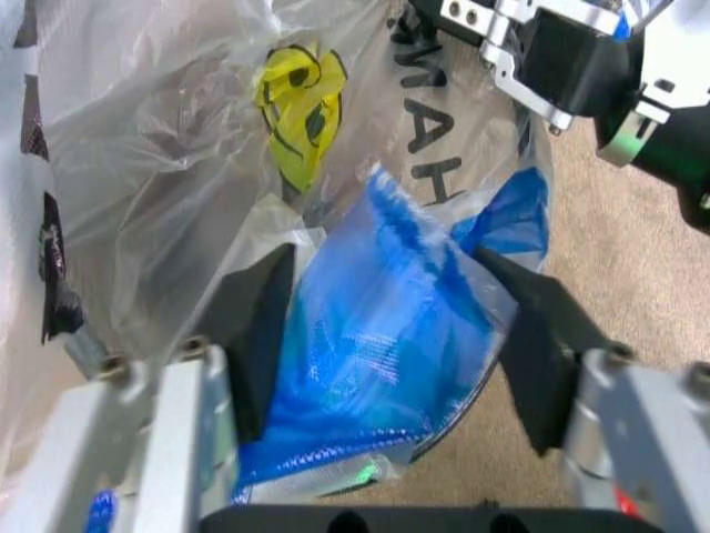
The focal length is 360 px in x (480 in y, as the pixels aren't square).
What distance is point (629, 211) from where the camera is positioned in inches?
26.37

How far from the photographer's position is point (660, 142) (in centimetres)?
16.7

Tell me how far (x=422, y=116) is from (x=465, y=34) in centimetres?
4.1

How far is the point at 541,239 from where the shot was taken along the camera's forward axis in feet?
0.559

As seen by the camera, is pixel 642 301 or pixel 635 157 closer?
pixel 635 157

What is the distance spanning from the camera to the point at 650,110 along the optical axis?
161mm

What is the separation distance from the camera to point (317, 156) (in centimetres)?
23.7

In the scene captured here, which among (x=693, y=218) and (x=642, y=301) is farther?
(x=642, y=301)

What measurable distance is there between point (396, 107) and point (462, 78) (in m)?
0.041

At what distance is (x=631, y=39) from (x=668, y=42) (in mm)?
15

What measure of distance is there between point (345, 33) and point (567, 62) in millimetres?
127

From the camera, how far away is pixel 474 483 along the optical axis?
0.456m

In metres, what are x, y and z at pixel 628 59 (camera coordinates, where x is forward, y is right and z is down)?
(0.161, 0.124, -0.070)

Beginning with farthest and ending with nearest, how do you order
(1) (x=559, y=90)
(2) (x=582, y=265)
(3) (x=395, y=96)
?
(2) (x=582, y=265) > (3) (x=395, y=96) > (1) (x=559, y=90)

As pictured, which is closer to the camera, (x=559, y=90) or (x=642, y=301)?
(x=559, y=90)

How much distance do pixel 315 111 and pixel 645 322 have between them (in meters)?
0.646

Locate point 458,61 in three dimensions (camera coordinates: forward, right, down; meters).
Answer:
(0.221, 0.065, -0.095)

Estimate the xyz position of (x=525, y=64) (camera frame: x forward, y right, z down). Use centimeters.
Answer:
(17.8, 8.6, -7.5)

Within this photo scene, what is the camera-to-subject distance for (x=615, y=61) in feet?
0.514

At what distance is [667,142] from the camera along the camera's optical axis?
16.6 centimetres

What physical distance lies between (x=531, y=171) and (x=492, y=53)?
0.051 m

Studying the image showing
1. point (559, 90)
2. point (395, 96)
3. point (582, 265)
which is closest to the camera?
point (559, 90)

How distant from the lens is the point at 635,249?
0.644m
